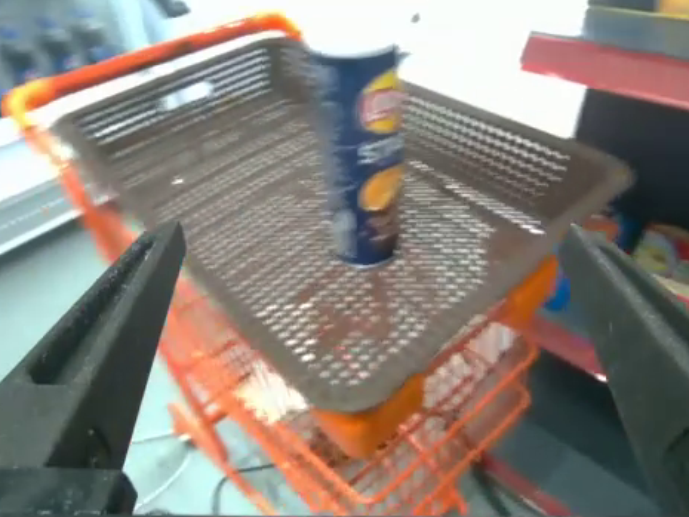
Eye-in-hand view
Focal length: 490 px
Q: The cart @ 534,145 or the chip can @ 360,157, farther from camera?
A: cart
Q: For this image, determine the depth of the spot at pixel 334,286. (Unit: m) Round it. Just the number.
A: 0.46
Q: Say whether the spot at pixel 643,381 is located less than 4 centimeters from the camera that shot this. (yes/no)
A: no
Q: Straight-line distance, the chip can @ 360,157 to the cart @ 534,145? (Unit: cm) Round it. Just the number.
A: 20
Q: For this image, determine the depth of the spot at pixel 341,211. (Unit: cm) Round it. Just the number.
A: 42
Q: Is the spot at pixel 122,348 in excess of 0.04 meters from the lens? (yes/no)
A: yes
